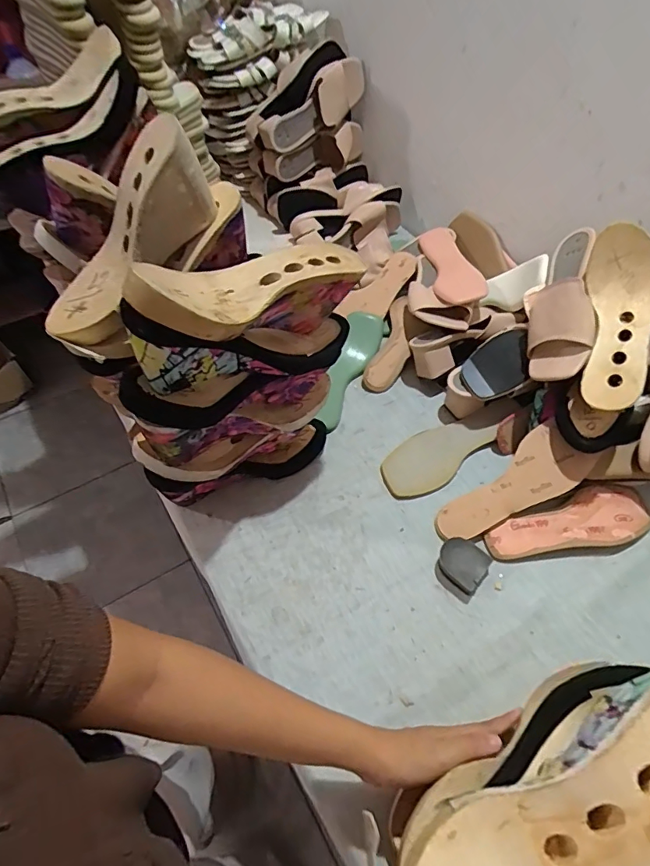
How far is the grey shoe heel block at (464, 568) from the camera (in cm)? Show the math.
Endpoints: (441, 547), (484, 579)
Real size ≈ 6.7 cm
Size in the image = √((484 - 441)² + (579 - 547)²) = 54 px
Focal length ≈ 480 px
Depth = focal length × real size / size in the image = 480 × 6.7 / 54 = 59.6 cm
